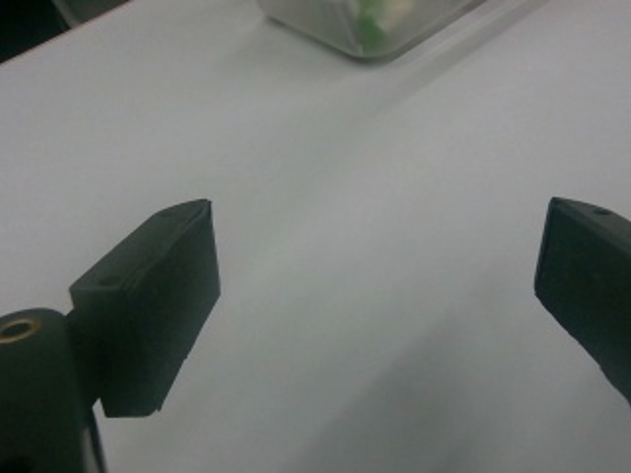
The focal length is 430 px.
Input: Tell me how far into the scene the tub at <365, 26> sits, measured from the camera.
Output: 218mm
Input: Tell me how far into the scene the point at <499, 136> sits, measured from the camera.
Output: 184mm
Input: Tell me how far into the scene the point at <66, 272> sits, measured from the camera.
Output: 191mm
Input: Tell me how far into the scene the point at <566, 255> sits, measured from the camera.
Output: 89mm
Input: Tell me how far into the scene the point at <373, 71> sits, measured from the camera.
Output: 237mm
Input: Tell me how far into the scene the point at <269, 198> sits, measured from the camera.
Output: 193mm
